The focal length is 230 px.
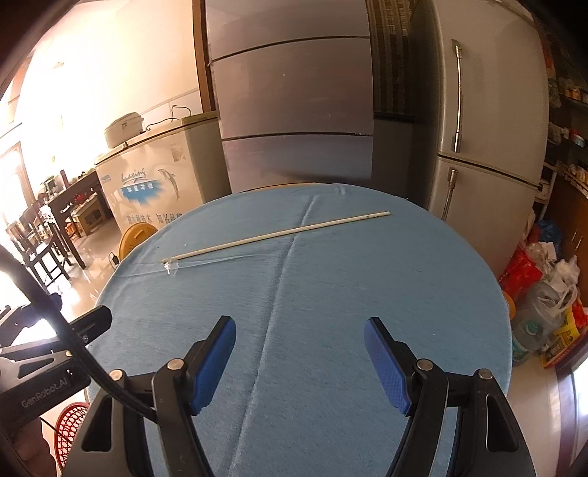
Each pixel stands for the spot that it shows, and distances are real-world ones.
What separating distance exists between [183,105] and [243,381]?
190.3 cm

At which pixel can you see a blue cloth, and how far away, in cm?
(330,293), 36.4 cm

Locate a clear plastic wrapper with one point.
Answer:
(170, 267)

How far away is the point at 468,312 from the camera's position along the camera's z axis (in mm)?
298

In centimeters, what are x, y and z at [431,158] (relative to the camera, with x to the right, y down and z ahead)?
(53.2, -40.1, 71.7)

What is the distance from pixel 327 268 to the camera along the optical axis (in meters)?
0.41

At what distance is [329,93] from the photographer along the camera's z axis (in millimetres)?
567

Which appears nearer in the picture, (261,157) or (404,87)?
(261,157)

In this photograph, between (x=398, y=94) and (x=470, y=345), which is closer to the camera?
(x=470, y=345)

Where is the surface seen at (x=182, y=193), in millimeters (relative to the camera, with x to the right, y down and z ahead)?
(-617, -355, 1060)

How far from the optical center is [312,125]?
0.66 meters

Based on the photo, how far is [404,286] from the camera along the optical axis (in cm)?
36.2

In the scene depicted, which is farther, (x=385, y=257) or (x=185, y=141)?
(x=185, y=141)

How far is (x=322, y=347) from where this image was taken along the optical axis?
29.1 centimetres

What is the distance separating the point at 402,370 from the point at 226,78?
91.8 centimetres

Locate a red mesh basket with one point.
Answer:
[70, 421]

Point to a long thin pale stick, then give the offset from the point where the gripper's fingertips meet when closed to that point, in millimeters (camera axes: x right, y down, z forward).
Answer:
(279, 233), offset (-42, -94, 374)

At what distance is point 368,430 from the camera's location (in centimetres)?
19.5

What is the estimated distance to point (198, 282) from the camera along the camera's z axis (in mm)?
406

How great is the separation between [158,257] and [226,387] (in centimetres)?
38.1

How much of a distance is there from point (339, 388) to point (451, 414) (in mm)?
160
